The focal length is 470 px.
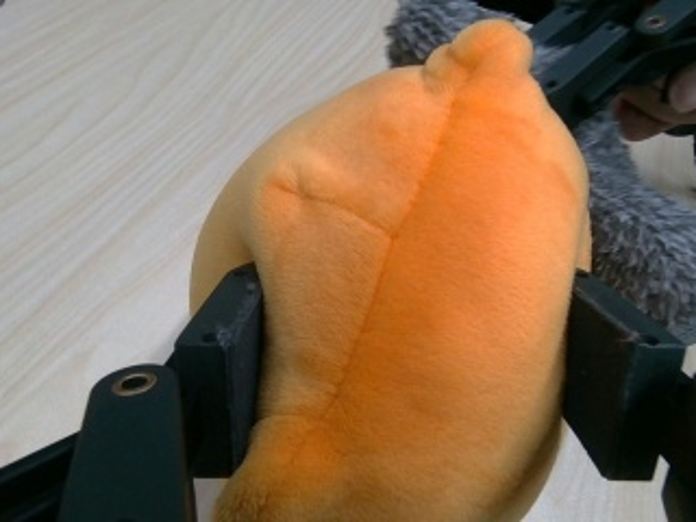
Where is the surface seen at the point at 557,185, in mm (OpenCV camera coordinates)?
(35, -13, 78)

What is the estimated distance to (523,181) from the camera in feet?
0.248

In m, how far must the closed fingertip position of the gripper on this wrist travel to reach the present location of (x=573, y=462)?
0.129

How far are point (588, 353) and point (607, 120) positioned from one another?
0.105 m

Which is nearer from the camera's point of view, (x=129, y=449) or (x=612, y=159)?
(x=129, y=449)

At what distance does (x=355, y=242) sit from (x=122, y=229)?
0.194 meters

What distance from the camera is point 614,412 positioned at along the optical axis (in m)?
0.067

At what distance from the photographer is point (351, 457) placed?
0.071 meters

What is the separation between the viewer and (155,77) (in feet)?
1.020

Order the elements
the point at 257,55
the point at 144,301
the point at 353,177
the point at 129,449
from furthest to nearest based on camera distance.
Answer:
the point at 257,55 → the point at 144,301 → the point at 353,177 → the point at 129,449

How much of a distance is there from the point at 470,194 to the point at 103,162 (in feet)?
0.801

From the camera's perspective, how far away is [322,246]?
78 mm

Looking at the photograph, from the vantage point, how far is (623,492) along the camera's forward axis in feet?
0.592

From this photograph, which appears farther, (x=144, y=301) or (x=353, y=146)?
(x=144, y=301)

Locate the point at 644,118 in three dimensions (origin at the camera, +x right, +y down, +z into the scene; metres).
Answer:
(0.131, -0.063, 0.203)

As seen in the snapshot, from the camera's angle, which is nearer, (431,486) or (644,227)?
(431,486)

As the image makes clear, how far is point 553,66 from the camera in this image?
0.455 feet

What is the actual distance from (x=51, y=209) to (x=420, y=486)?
23.9 cm

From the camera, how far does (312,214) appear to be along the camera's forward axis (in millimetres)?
80

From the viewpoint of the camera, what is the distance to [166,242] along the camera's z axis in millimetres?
232

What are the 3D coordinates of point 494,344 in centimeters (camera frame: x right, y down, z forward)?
(2.2, 1.2, 6.9)

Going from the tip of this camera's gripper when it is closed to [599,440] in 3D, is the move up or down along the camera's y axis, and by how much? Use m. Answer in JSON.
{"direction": "down", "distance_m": 0.020}

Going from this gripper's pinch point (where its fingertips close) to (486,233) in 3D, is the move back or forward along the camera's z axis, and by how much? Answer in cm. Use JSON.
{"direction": "back", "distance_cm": 4.0}

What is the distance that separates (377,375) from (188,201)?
203 mm

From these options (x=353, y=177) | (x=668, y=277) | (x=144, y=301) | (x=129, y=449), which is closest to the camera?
(x=129, y=449)

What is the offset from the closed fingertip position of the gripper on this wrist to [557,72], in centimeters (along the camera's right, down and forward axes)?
(4.9, -6.3, 2.3)
